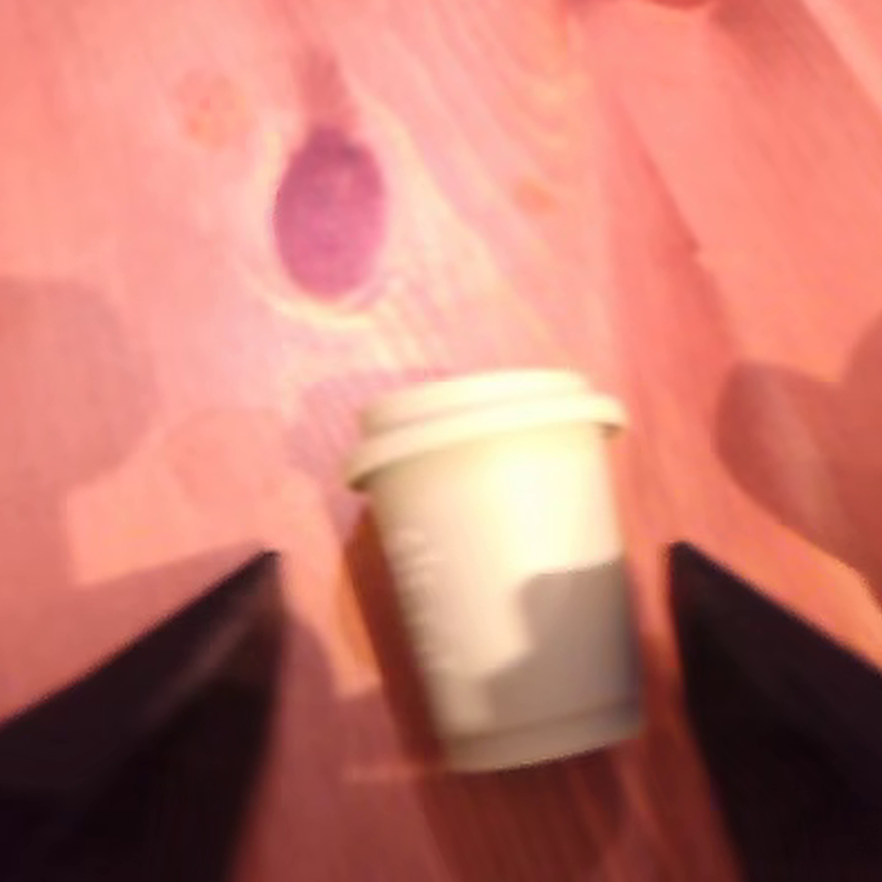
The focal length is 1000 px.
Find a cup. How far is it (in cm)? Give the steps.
Pixel: (485, 478)
Endpoints: (481, 374), (503, 767)
Size in pixels = √((503 - 481)² + (767 - 374)²) = 394 px
Physical size ≈ 4.3 cm
Distance from the camera = focal length · physical size / size in pixels = 1000 · 4.3 / 394 = 10.9 cm
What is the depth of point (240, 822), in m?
0.109
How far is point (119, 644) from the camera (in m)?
0.132
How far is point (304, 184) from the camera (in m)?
0.168
